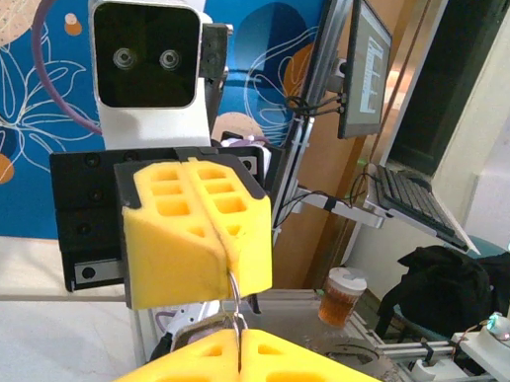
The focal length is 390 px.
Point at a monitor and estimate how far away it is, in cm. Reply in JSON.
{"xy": [369, 38], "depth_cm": 69.3}
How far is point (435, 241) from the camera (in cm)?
230.1
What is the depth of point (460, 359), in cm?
94.2
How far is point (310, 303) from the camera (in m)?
1.021
